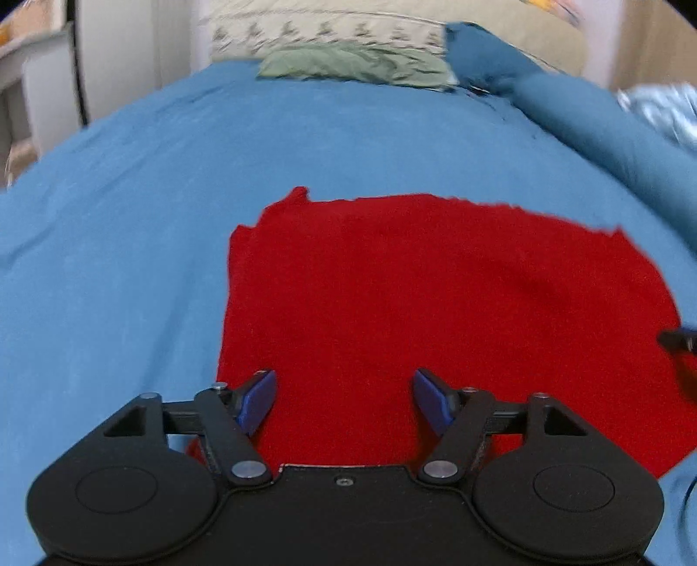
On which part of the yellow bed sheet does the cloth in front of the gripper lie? The bed sheet is blue, not yellow.
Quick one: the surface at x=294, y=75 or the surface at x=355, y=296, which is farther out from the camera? Depth comparison of the surface at x=355, y=296 and the surface at x=294, y=75: the farther is the surface at x=294, y=75.
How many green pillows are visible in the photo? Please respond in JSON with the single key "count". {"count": 1}
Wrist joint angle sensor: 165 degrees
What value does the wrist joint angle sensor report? The wrist joint angle sensor reports 165 degrees.
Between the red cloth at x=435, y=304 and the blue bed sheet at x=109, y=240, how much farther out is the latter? With the red cloth at x=435, y=304 set to zero depth, the blue bed sheet at x=109, y=240 sits at 38 mm.
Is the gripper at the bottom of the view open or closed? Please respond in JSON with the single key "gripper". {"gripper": "open"}
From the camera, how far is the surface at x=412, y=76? Seen from the camera, the surface at x=412, y=76 lies at a depth of 814 mm.
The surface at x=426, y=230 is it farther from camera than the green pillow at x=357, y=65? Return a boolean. false
